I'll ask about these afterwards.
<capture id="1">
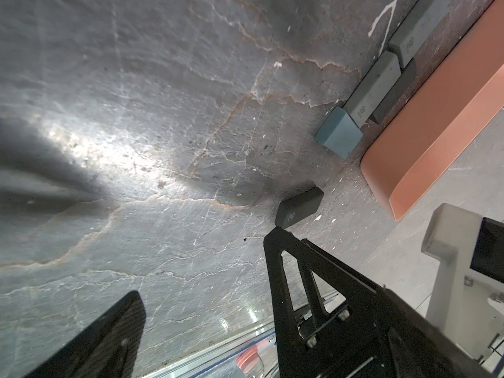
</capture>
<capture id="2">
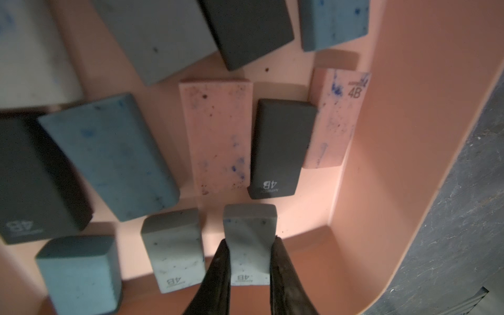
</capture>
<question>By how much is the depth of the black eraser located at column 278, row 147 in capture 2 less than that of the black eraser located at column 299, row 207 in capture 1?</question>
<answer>11.8 centimeters.</answer>
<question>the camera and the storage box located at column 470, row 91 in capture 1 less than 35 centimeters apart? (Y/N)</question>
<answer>Y.</answer>
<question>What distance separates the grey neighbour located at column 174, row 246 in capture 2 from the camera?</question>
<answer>Roughly 8.1 centimeters.</answer>
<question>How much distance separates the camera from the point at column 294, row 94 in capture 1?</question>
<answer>Roughly 12.4 centimeters.</answer>
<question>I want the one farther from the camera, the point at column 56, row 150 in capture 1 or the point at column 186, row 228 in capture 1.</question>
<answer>The point at column 186, row 228 in capture 1.</answer>
